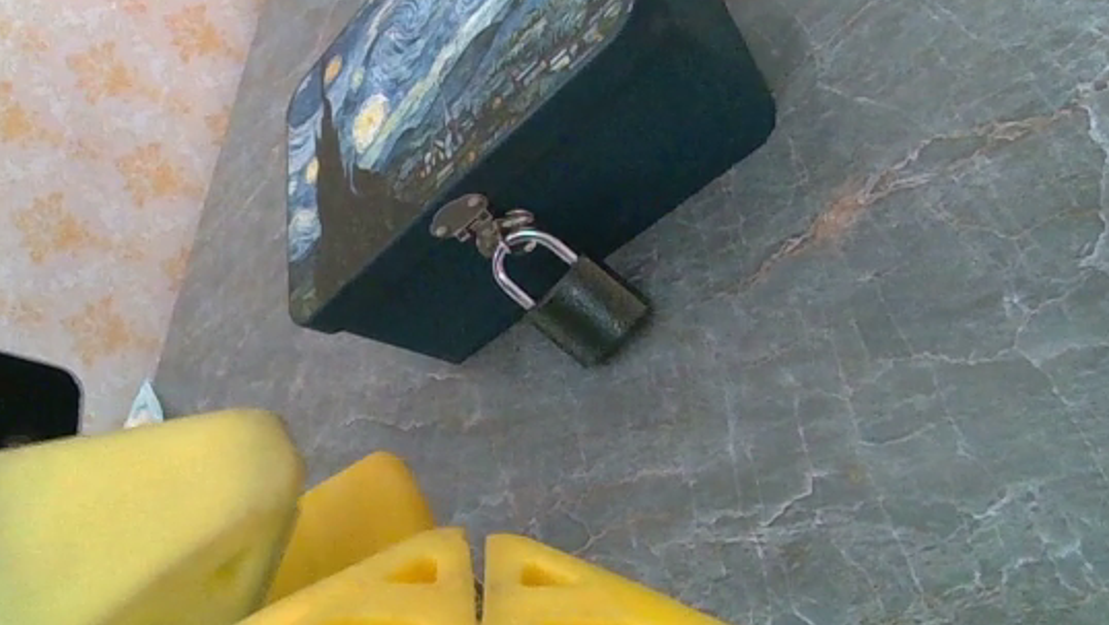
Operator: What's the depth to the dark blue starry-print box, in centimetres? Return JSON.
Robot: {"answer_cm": 22.3}
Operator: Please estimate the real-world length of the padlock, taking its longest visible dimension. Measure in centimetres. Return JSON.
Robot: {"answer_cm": 5.2}
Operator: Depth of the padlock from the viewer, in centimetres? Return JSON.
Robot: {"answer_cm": 26.1}
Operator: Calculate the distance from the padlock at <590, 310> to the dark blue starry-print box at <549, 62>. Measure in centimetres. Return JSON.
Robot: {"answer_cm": 8.2}
